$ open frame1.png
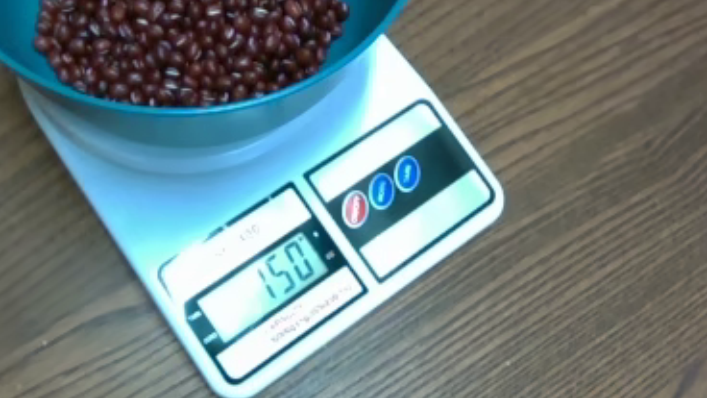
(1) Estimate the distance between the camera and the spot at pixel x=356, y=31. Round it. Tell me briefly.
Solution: Somewhere near 25 cm.
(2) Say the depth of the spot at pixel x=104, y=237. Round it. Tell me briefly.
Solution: 26 cm.
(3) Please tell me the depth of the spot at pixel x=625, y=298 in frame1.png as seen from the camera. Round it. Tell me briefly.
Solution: Maybe 29 cm.
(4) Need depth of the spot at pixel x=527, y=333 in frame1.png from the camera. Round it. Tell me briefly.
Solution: I'd estimate 28 cm.
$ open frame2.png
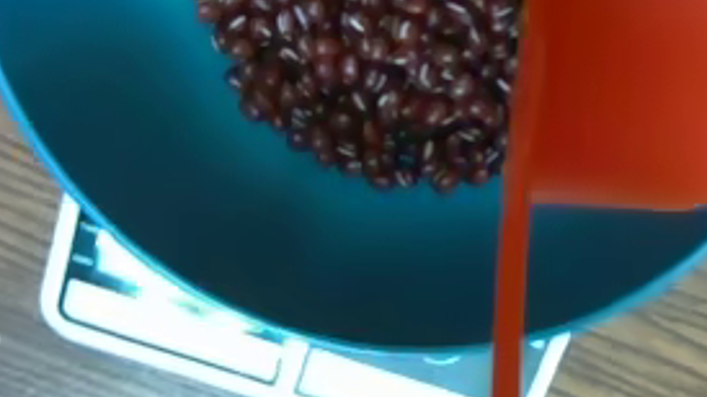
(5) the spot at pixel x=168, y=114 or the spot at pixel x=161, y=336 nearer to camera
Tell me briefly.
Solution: The spot at pixel x=168, y=114.
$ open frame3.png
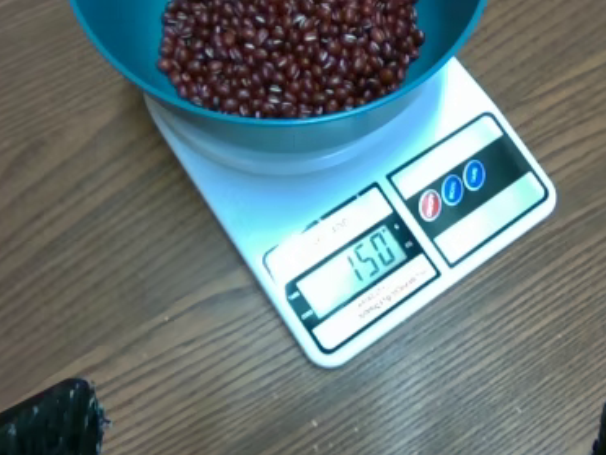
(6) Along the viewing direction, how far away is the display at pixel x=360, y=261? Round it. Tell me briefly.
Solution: It's about 25 cm away.
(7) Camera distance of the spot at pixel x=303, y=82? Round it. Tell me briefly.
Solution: About 24 cm.
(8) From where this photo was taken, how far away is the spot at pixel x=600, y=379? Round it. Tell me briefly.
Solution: The camera is 25 cm from the spot at pixel x=600, y=379.
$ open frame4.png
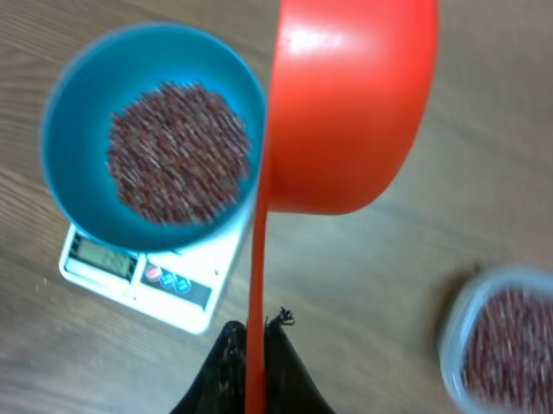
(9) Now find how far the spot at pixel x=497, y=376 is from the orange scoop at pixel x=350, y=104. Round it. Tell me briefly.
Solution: Around 31 cm.
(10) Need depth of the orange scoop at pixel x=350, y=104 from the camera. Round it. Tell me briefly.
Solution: Around 9 cm.
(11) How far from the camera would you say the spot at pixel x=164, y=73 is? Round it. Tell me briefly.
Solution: Maybe 31 cm.
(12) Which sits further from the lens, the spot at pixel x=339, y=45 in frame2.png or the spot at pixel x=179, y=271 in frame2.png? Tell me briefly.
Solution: I think the spot at pixel x=339, y=45 in frame2.png.
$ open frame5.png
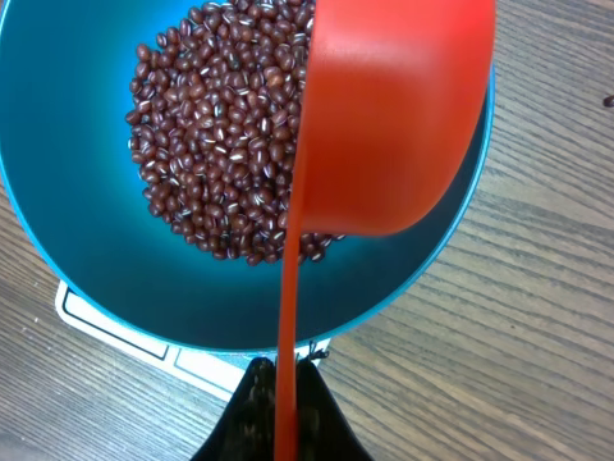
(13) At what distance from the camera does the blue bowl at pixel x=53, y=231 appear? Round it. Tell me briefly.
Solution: Roughly 15 cm.
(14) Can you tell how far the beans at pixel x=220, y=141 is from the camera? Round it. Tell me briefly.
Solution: Maybe 17 cm.
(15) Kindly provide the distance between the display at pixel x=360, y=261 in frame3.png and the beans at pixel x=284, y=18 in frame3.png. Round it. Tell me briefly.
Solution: Estimated: 12 cm.
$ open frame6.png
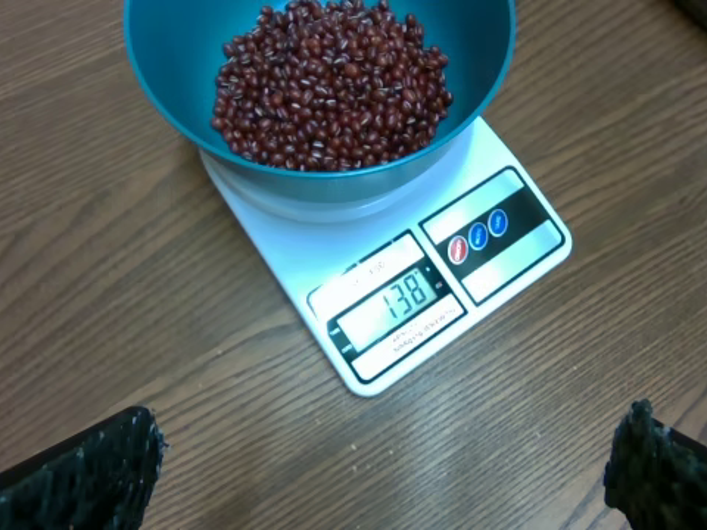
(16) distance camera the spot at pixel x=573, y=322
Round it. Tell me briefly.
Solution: Approximately 26 cm.
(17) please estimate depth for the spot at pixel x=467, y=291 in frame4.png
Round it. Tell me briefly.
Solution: Depth: 30 cm.
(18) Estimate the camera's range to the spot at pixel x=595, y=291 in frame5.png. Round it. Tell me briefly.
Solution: Roughly 23 cm.
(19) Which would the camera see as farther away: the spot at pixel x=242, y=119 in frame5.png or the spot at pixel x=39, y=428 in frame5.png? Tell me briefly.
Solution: The spot at pixel x=39, y=428 in frame5.png, it's more distant.
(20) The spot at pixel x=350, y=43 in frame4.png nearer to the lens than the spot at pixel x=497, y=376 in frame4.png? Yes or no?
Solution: Yes
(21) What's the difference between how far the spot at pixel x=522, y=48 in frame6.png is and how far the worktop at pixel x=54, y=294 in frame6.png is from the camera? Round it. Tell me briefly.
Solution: Looks like 5 cm.
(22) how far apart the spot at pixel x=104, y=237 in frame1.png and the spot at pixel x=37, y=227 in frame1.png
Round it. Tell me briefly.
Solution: Straight line: 3 cm.
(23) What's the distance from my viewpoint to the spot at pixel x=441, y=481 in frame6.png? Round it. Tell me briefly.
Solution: Close to 24 cm.
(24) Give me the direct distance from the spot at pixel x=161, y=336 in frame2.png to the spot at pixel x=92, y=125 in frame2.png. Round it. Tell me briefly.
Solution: They're about 10 cm apart.
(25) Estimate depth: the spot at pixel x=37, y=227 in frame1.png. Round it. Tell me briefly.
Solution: Around 26 cm.
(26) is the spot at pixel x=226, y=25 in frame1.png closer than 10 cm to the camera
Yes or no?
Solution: No
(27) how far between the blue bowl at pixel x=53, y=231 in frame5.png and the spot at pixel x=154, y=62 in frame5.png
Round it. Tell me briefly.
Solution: About 9 cm, straight-line.
